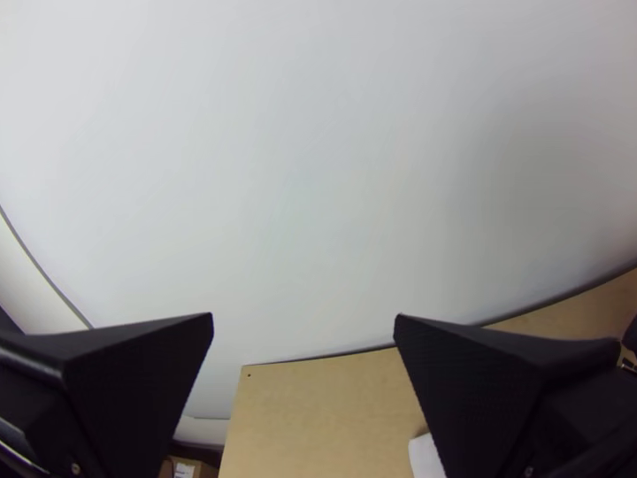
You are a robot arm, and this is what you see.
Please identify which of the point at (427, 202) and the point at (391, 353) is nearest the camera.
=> The point at (427, 202).
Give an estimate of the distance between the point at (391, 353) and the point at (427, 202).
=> 0.308 meters.
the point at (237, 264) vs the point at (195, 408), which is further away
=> The point at (195, 408).
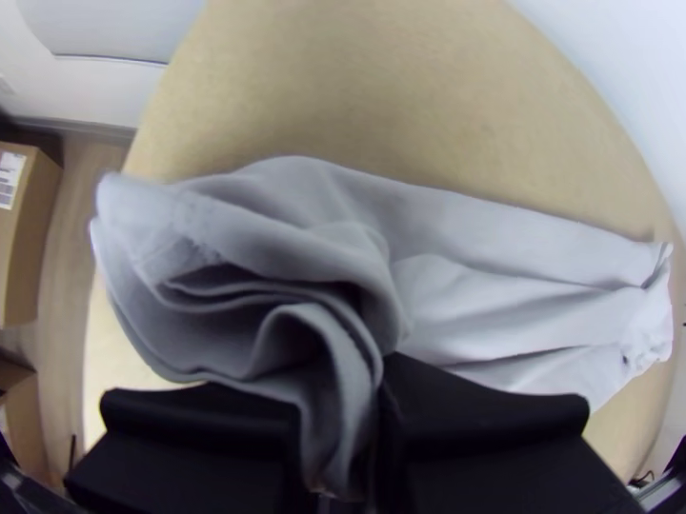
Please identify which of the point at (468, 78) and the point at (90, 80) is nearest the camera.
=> The point at (468, 78).
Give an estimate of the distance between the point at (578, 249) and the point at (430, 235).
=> 0.145 meters.
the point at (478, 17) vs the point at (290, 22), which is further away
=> The point at (478, 17).
